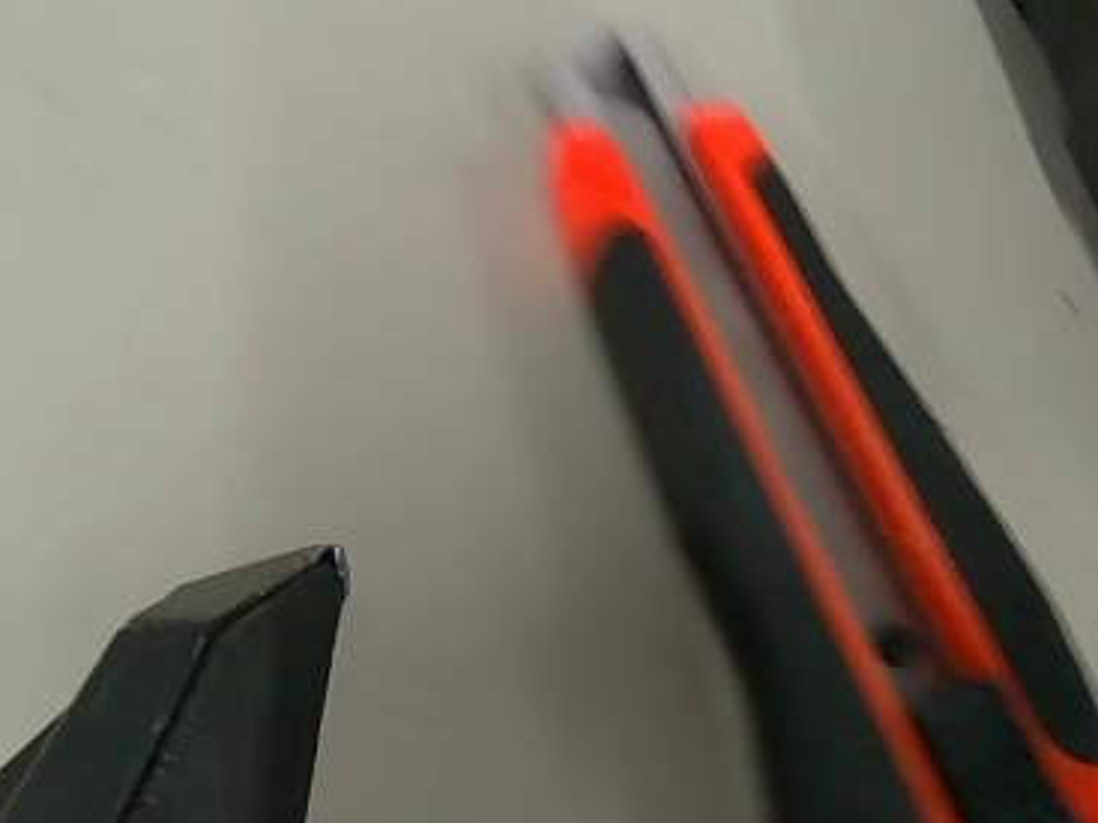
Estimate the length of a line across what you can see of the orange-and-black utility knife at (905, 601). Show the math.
Physical span ≈ 3.5 cm
Edge pixels: (738, 660), (1020, 561)
Span in pixels = sqrt((1020 - 738)^2 + (660 - 561)^2) = 299 px
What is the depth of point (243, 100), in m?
0.163
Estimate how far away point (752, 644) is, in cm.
13.2
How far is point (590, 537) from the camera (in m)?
0.140
